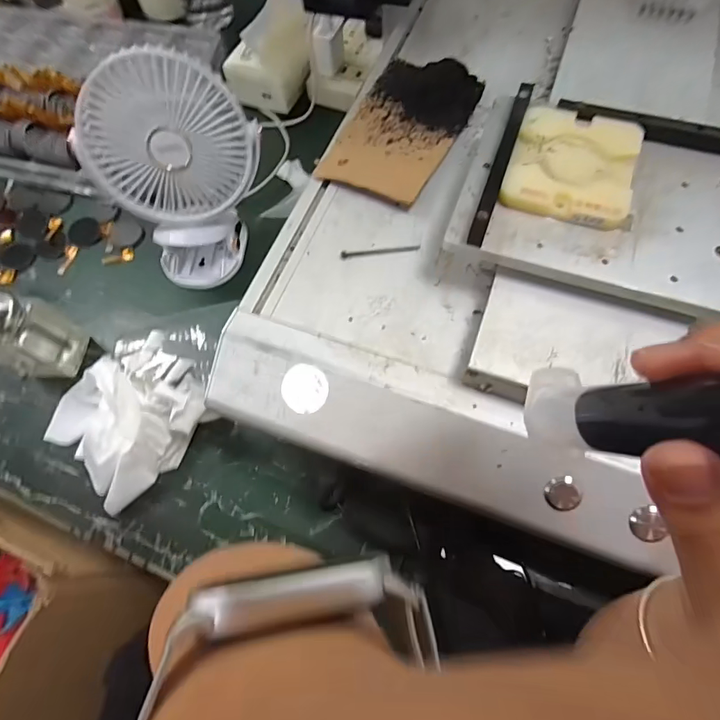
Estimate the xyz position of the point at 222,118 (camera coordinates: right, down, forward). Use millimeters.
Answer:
(-128, -226, 403)

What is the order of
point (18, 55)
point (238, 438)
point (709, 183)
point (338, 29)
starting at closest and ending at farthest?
point (709, 183)
point (238, 438)
point (338, 29)
point (18, 55)

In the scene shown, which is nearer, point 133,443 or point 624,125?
point 624,125

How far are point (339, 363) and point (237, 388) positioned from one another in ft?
0.25

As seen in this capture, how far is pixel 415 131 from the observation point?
14.48 inches

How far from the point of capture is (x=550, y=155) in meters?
0.30

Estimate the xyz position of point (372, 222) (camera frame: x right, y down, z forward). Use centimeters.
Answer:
(1.0, -10.9, 34.0)

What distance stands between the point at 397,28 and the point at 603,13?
0.20 m

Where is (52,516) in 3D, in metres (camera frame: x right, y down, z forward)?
(-0.285, 0.145, 0.400)

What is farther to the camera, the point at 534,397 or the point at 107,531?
the point at 107,531

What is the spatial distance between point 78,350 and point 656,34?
63.7 cm

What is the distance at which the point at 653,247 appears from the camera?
270mm

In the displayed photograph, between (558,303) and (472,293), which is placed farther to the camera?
(472,293)

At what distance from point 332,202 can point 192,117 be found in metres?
0.17

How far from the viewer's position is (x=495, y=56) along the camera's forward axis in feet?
1.40

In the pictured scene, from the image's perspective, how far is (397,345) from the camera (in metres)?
0.29

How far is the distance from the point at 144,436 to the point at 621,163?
430 mm

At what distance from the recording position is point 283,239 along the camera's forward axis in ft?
1.12

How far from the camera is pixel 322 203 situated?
0.35 metres

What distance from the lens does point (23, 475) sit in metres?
0.42

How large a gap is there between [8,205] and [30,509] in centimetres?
41.1

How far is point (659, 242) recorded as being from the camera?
27.1 cm

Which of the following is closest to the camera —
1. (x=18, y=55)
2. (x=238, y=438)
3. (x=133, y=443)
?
(x=133, y=443)
